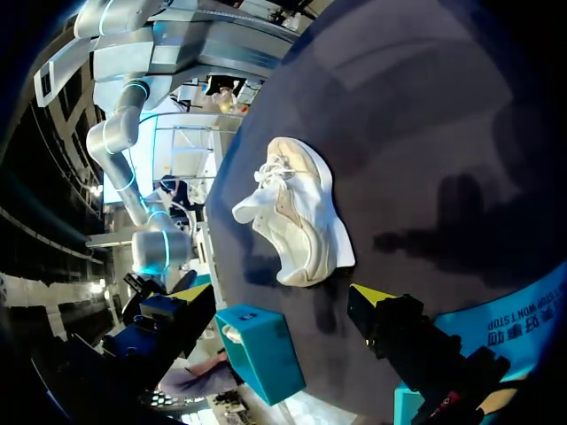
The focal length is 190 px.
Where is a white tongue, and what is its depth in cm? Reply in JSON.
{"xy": [264, 198], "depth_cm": 25.8}
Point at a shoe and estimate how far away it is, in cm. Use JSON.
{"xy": [290, 210], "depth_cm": 26.3}
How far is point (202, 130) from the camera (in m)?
2.907
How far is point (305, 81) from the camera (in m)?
0.331
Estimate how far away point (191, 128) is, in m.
2.794
